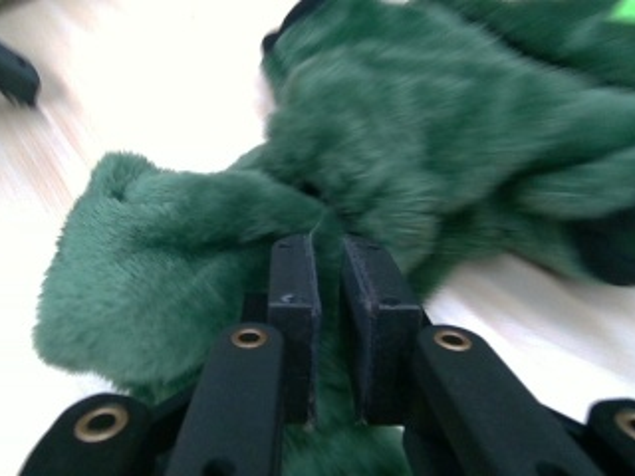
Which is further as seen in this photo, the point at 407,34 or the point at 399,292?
the point at 407,34

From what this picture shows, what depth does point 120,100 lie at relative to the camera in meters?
0.197

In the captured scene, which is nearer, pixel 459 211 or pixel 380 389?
pixel 380 389

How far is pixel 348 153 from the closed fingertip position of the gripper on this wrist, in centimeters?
3.3

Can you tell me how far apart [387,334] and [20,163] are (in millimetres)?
185

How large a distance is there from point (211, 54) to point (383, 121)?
12.8 centimetres

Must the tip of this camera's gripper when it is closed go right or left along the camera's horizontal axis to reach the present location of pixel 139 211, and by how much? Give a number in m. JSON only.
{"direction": "left", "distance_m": 0.041}

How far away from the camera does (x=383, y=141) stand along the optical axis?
122mm

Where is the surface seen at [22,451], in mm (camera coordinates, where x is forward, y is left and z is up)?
(124, 90, -65)

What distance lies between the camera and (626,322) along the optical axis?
0.476 feet

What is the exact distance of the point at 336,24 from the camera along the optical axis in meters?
0.170

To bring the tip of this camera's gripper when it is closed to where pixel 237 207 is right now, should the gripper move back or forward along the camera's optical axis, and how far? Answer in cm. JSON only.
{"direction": "back", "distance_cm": 1.9}

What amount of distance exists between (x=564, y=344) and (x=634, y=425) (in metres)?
0.093

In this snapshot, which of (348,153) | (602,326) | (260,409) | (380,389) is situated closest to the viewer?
(260,409)

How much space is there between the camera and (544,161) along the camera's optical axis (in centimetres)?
11.7

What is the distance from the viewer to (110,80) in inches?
8.02

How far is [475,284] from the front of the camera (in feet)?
0.496

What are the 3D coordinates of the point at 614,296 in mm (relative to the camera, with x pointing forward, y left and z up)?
(149, -97, -19)

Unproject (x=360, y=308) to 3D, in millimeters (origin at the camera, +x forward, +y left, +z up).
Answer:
(78, -7, -13)

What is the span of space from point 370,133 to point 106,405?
0.095m

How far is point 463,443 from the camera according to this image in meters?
0.052

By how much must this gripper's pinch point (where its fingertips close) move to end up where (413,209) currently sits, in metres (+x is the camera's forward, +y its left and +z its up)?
(0.009, -0.027, 0.014)

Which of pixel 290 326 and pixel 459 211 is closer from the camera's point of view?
pixel 290 326

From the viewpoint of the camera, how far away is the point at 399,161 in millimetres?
121

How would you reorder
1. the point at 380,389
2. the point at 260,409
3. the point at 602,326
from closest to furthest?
the point at 260,409 < the point at 380,389 < the point at 602,326

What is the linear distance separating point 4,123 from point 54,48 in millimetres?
55

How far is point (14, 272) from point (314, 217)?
12.5 centimetres
